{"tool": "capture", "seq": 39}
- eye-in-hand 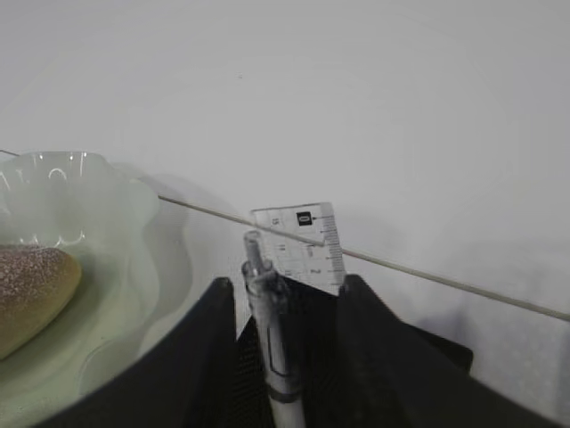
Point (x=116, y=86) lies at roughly 46.9 cm from the camera.
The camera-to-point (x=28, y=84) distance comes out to 50.5 cm.
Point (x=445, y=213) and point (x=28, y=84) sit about 47.5 cm from each other.
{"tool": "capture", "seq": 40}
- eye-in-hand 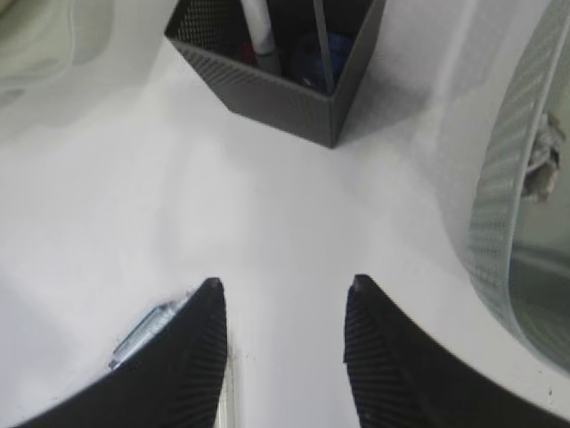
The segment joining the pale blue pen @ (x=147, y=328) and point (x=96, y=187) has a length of 9.5 cm.
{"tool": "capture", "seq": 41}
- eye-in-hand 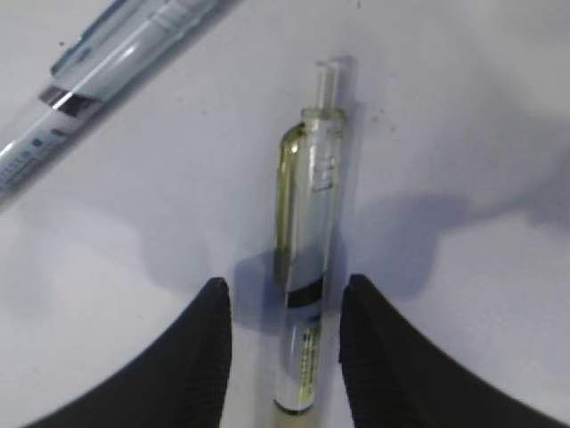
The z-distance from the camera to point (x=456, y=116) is 11.0 cm.
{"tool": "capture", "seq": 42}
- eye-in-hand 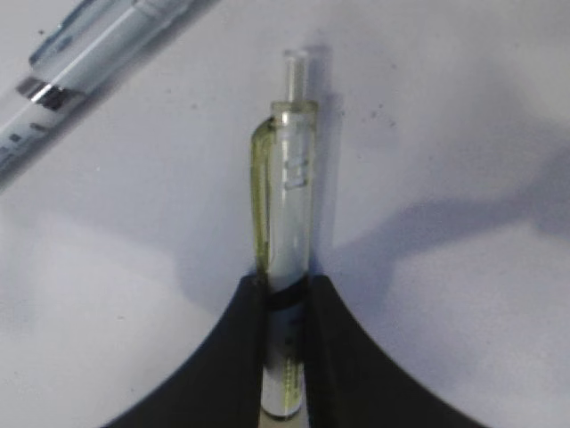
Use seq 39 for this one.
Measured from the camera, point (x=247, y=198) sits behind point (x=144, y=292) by 8.0 cm.
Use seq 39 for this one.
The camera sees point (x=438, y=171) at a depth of 32.2 cm.
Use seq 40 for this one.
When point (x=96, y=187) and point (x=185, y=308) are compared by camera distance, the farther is point (x=96, y=187).
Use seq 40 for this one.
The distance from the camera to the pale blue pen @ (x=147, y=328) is 26.2 cm.
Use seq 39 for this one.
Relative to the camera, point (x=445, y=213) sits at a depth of 29.8 cm.
